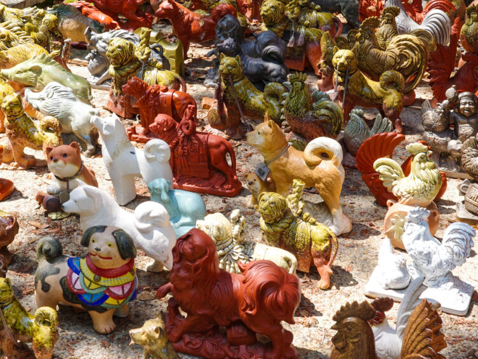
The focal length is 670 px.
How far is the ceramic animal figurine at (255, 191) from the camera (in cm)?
554.7
